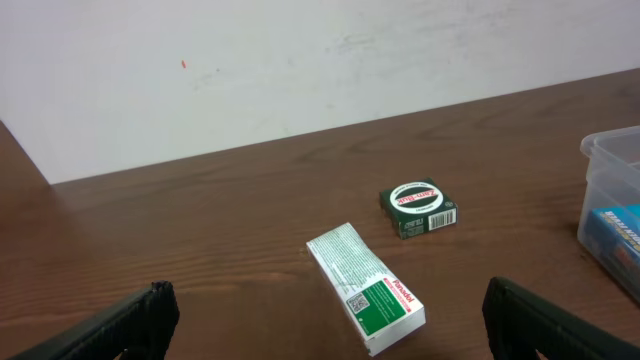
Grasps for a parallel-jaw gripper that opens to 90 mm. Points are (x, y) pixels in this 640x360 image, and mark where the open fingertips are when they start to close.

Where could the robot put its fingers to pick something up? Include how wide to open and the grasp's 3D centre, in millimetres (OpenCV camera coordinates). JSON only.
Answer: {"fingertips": [[390, 233], [459, 212]], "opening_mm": 78, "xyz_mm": [109, 45, 342]}

